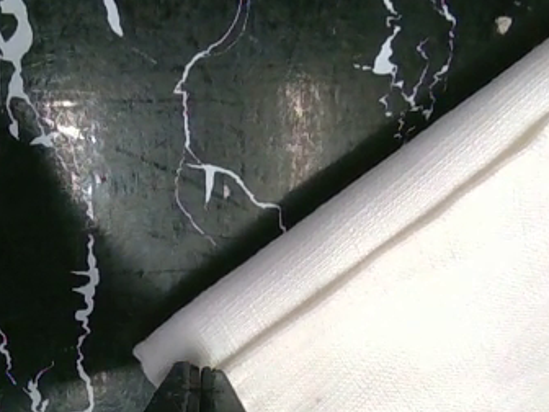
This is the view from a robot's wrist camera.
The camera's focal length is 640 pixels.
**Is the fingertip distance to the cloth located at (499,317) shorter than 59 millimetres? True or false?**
false

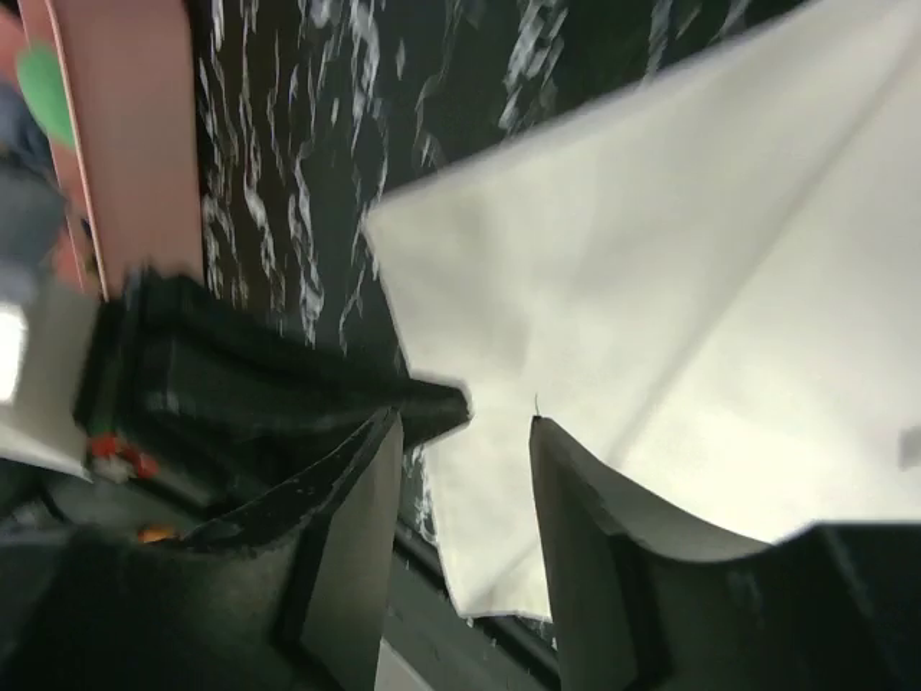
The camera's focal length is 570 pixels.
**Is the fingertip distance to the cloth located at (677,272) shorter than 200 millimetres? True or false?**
true

